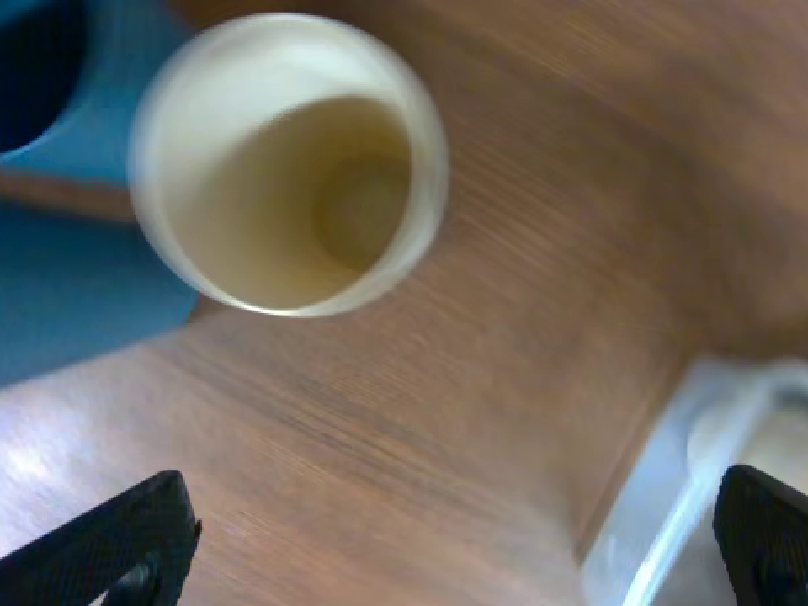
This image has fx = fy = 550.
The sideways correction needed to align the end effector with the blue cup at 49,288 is sixteen centimetres left.
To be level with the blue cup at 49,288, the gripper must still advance twelve centimetres.
